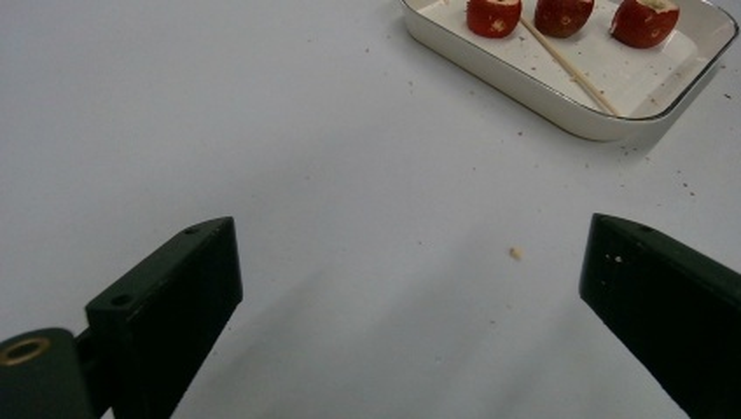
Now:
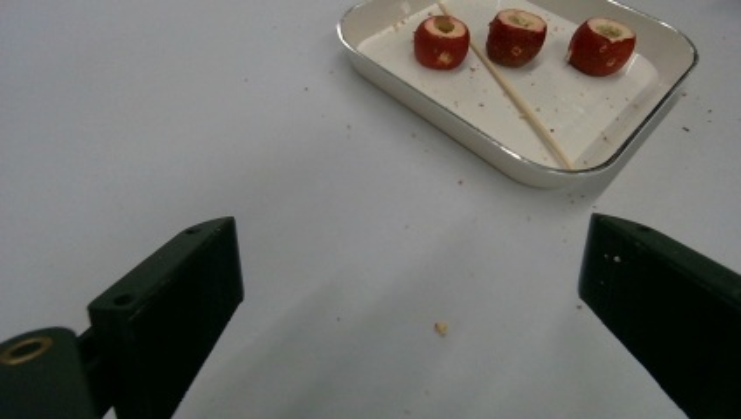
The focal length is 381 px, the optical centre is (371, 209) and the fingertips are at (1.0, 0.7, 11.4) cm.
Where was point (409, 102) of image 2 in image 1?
[469, 61]
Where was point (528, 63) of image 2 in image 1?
[574, 34]
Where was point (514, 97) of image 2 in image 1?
[564, 63]
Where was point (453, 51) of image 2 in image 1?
[507, 18]
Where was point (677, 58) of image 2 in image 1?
[714, 34]
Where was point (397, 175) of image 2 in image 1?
[460, 125]
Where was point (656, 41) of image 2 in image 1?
[695, 18]
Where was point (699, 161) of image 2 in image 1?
out of view
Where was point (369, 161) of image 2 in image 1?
[433, 113]
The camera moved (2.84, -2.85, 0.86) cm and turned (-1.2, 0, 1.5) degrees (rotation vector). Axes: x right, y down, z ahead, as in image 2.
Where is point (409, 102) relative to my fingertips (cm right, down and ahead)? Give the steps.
Same point in image 1: (469, 61)
Lens distortion: small
With the camera's turn undone = (469, 61) rotated by (1.2, 0, -1.5) degrees = (466, 49)
Shift in x = 466 - 409 = 57 px
Pixels from centre = 466 - 371 = 95 px
Depth = (focal length * move right - pixels from centre * move ahead) / shift = (381 * 2.84 - 95 * 0.86) / 57 = (1082.04 - 81.7) / 57 = 1000.34 / 57 = 17.5 cm
Right of the camera = (x - centre x) * depth / focal length = (409 - 371) * 17.5 / 381 = 1.7 cm
Down from the camera = (y - centre y) * depth / focal length = (102 - 209) * 17.5 / 381 = -4.9 cm
Offset = (right, down, depth) - fingertips = (1.7, -4.9, 17.5) - (1.0, 0.7, 11.4) = (0.7, -5.6, 6.1) cm
Between the fingers? no
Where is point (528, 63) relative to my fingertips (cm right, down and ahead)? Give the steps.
Same point in image 1: (574, 34)
Lens distortion: small
With the camera's turn undone = (574, 34) rotated by (1.2, 0, -1.5) degrees = (571, 19)
Shift in y = 19 - 63 = -44 px
Pixels from centre = 19 - 209 = -190 px
Depth = (focal length * move down - pixels from centre * move ahead) / shift = (381 * (-2.85) - (-190) * 0.86) / (-44) = (-1085.85 - (-163.4)) / (-44) = -922.45 / (-44) = 21.0 cm
Right of the camera ≈ 8.8 cm
Down from the camera ≈ -8.2 cm
Offset = (right, down, depth) - fingertips = (8.8, -8.2, 21.0) - (1.0, 0.7, 11.4) = (7.8, -8.9, 9.6) cm
Between the fingers? no
